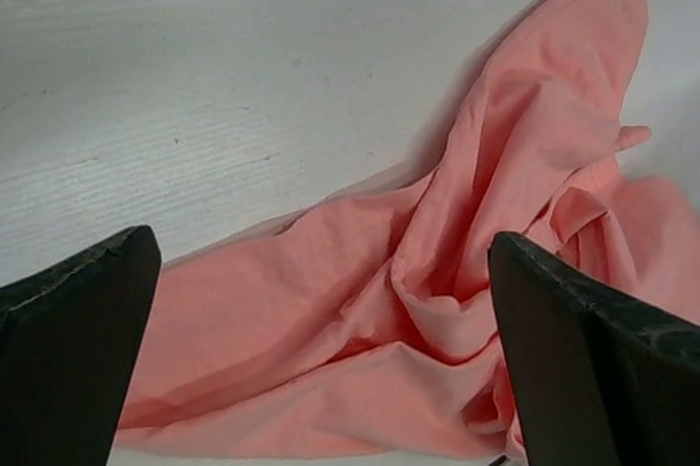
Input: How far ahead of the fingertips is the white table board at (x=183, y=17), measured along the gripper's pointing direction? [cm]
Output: Roughly 11.5cm.
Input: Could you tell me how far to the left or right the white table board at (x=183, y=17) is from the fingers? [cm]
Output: My estimate is 5.7cm to the left.
